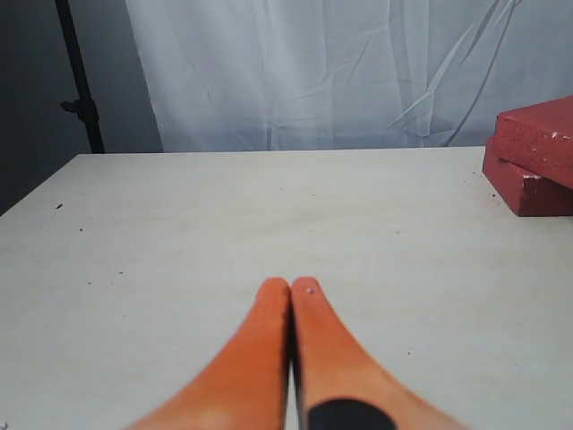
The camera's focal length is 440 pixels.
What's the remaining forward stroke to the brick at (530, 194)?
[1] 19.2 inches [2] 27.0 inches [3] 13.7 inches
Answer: 3
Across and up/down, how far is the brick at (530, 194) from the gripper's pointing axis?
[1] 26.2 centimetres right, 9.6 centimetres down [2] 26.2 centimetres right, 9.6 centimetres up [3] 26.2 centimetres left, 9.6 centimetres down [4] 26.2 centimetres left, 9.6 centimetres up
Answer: 1
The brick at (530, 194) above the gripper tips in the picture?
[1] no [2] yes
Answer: 2
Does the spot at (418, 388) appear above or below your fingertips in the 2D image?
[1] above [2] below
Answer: 2
